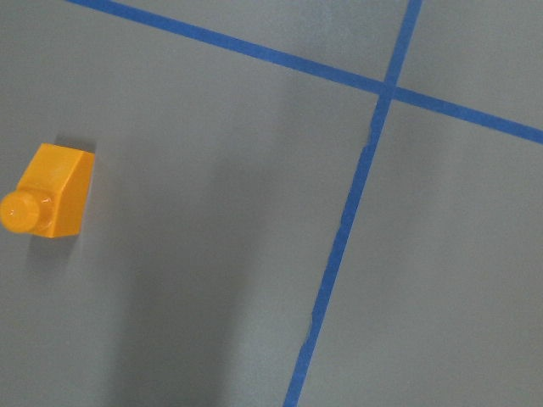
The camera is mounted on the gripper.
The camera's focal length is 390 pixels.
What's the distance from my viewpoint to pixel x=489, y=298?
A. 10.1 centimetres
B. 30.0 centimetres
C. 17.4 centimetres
B.
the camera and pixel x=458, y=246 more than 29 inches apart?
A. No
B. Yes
A.
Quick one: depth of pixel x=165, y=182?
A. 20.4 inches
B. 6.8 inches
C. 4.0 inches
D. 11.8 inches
D.
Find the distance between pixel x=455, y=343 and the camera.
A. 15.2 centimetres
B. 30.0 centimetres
B.
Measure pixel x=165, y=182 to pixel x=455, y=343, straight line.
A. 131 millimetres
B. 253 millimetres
B.
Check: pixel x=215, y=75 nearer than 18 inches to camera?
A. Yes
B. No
A.
